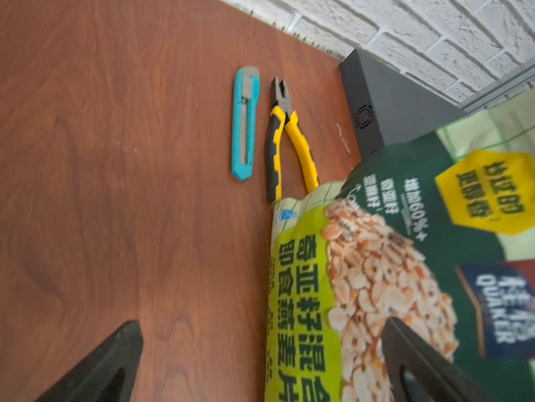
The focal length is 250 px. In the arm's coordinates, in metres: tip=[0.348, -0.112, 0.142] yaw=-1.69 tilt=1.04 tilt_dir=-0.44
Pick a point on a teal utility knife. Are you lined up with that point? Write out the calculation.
Teal utility knife: at (248, 74)
Where the gripper would land if lowered vertically: (184, 328)
Offset right in the picture ≈ 0.037 m
Offset up in the picture ≈ 0.273 m
Picture right, in the arm's axes = (cos(yaw), sin(yaw)) = (cos(-1.69), sin(-1.69)) = (-0.119, -0.993)
Picture up, in the arm's axes = (-sin(yaw), cos(yaw)) = (0.993, -0.119)
Move = offset right × picture right + offset up × picture up = 0.037 × (-0.119, -0.993) + 0.273 × (0.993, -0.119) = (0.267, -0.069) m
Goal = tip + move = (0.348, -0.112) + (0.267, -0.069) = (0.615, -0.181) m
Distance to move = √(0.267² + (-0.069)²) = 0.276 m
Lined up (within 0.02 m)? 0.276 ≥ 0.02, so no
